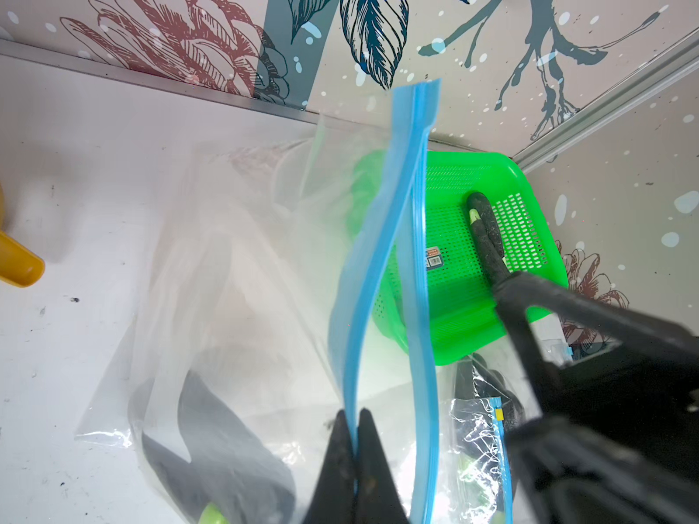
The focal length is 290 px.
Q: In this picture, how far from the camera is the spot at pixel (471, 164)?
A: 0.477 m
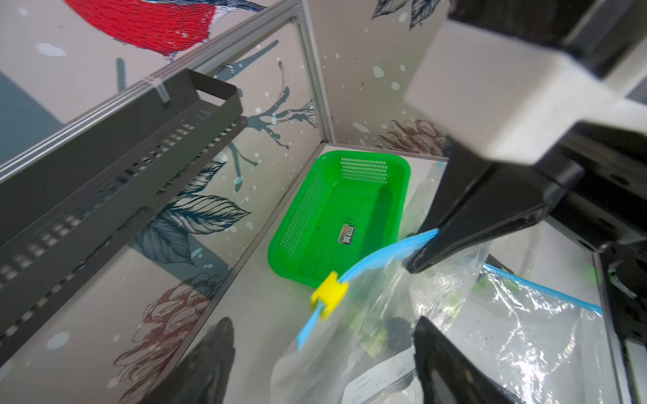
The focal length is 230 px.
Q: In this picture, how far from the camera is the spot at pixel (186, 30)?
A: 0.430 m
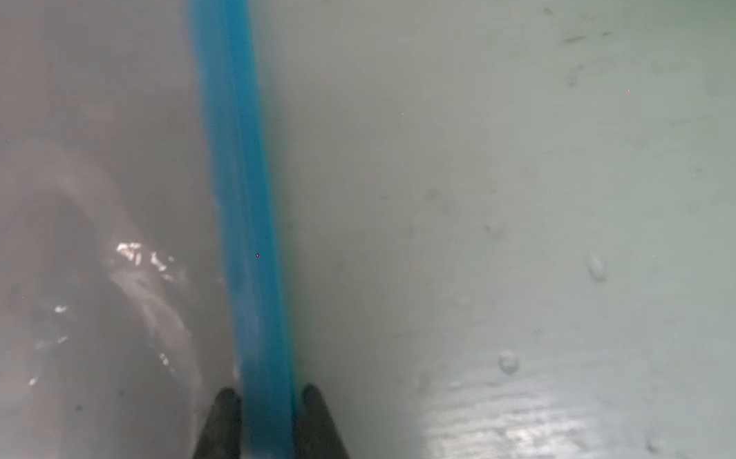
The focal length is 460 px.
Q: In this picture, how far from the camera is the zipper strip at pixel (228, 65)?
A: 0.083 m
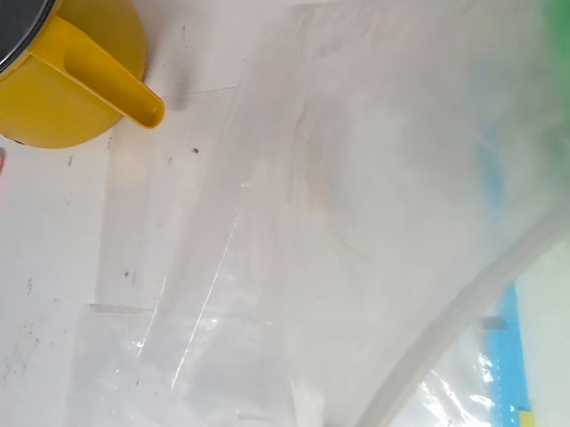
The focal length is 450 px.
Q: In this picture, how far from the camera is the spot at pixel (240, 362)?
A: 0.347 m
